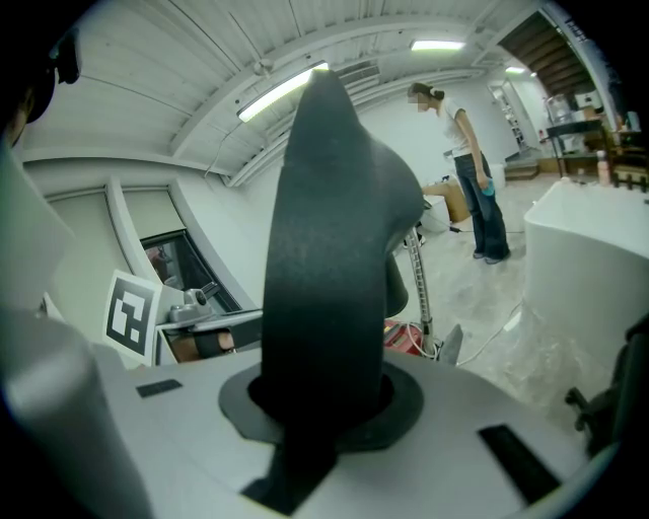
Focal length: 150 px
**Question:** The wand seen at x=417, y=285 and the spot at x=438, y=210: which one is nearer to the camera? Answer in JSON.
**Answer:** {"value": "wand seen at x=417, y=285"}

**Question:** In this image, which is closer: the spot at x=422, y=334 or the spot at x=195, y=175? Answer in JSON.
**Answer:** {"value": "spot at x=422, y=334"}

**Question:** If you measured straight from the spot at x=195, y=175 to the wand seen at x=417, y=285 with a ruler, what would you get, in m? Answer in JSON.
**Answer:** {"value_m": 2.82}

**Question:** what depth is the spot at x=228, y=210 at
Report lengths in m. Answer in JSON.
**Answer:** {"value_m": 2.09}

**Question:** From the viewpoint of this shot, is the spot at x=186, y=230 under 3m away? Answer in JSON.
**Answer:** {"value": true}

